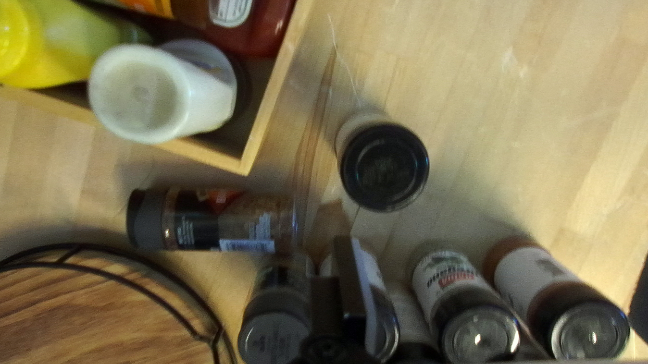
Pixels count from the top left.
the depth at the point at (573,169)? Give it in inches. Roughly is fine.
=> 14 inches
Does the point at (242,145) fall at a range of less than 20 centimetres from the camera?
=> no
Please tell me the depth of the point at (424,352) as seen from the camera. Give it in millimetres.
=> 281 millimetres
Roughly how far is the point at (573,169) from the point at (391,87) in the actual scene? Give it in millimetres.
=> 141 millimetres
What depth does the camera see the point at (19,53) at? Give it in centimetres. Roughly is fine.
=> 20 centimetres
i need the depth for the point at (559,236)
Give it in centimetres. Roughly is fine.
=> 38 centimetres
